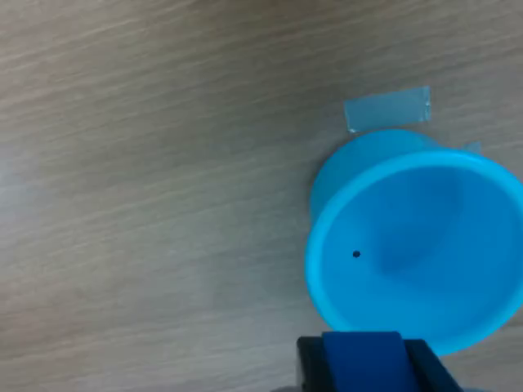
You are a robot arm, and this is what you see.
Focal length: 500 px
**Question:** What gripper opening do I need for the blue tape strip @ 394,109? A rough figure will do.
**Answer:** 18 millimetres.

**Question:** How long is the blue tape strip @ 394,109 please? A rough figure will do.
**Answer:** 44 millimetres.

